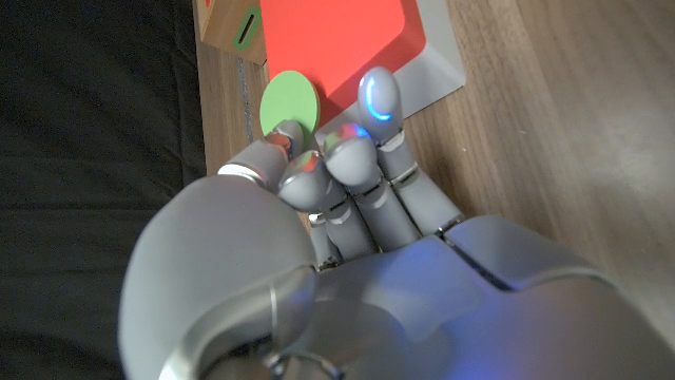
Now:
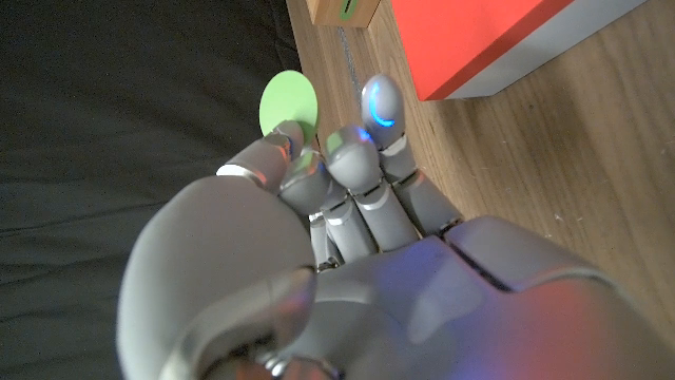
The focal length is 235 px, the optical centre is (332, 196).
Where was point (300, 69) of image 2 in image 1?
[198, 88]
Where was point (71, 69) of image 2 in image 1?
out of view
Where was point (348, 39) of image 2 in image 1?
[246, 72]
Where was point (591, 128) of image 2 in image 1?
hidden
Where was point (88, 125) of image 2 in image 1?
out of view
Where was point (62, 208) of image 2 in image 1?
out of view
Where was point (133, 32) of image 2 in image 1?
out of view
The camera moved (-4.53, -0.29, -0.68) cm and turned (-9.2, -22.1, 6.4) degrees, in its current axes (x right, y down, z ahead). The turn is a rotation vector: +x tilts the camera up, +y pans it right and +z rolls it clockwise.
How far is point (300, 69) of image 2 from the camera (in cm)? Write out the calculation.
Same point in image 1: (198, 88)
Lens distortion: small, but non-square pixels can throw off triangulation
Estimated depth ≈ 70.4 cm
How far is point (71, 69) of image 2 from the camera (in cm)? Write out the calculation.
Same point in image 1: out of view, so can't triangulate
Estimated depth ≈ 55.1 cm
